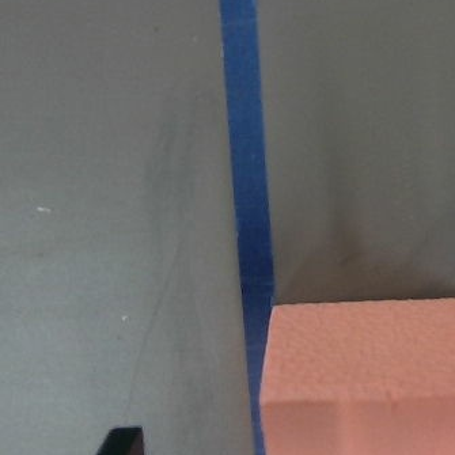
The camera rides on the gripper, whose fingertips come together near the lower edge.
According to the wrist camera, the orange block at column 398, row 414 sits relative to the claw's center line at 2 cm up.
Laterally, the orange block at column 398, row 414 lies away from the gripper tips by 1 cm right.
